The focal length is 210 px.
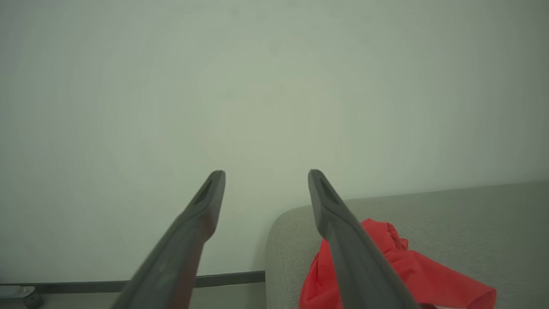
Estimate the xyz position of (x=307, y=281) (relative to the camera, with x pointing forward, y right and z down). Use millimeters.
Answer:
(286, 45, 153)

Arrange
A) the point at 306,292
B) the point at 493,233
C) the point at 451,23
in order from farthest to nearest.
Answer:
the point at 451,23
the point at 493,233
the point at 306,292

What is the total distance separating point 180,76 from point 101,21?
0.192 metres

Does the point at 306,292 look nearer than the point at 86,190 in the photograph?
Yes

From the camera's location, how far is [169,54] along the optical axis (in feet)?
1.490

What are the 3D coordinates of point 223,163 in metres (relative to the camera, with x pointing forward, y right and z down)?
(0.553, -0.137, -0.017)

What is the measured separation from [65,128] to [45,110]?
2.40 inches

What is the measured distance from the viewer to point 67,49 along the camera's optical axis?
1.445ft

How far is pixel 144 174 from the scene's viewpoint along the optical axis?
559 mm

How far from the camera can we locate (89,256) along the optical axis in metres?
0.656

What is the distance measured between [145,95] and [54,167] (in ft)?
1.137

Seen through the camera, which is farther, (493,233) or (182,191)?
(182,191)

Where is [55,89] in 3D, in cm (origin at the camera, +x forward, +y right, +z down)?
(47.2, -52.5, -19.1)

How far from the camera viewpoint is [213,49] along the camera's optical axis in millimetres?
452

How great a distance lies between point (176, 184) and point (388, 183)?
0.582m

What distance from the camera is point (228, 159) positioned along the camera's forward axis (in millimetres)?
549

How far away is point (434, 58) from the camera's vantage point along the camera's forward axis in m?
0.459

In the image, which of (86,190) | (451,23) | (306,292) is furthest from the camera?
(86,190)

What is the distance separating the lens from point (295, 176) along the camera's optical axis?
22.39 inches

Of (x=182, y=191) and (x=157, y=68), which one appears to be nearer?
(x=157, y=68)

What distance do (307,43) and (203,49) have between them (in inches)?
8.93

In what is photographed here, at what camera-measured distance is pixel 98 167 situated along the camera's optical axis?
54.9 cm

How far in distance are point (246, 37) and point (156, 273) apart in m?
0.497
